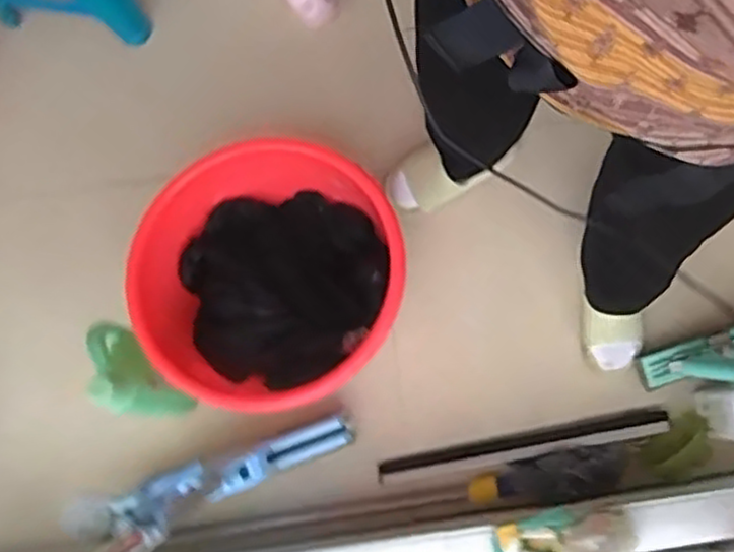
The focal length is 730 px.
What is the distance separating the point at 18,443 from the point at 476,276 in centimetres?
80.3

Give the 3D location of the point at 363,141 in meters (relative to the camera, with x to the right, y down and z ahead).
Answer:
(0.000, -0.233, 1.273)

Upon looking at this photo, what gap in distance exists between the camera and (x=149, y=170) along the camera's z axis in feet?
4.75

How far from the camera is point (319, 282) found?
1.21 meters

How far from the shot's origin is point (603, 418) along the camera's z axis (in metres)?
1.15

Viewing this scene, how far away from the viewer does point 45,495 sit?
51.00 inches

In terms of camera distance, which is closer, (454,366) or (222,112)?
(454,366)

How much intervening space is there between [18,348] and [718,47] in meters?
1.32

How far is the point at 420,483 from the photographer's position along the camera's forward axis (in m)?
1.17

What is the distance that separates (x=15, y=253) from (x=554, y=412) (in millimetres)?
961

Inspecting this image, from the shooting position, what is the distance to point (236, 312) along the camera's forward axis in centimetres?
114.1

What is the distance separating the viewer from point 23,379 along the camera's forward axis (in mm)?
1341

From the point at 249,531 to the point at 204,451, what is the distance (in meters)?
0.18

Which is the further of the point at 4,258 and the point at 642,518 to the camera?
the point at 4,258

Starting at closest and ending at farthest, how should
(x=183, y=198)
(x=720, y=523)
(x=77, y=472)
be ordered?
(x=720, y=523)
(x=183, y=198)
(x=77, y=472)

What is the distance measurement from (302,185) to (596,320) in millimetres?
526

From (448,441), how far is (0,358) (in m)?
0.76

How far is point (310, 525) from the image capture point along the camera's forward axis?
3.791 feet

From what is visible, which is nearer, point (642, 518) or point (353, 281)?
point (642, 518)

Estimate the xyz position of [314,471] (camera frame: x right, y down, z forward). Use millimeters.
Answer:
(-75, 303, 1177)

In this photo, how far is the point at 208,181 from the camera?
1.15 metres

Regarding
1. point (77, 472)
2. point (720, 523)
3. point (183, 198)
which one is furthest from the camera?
point (77, 472)

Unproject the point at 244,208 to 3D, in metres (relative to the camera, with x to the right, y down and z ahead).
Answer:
(-0.188, -0.108, 1.206)
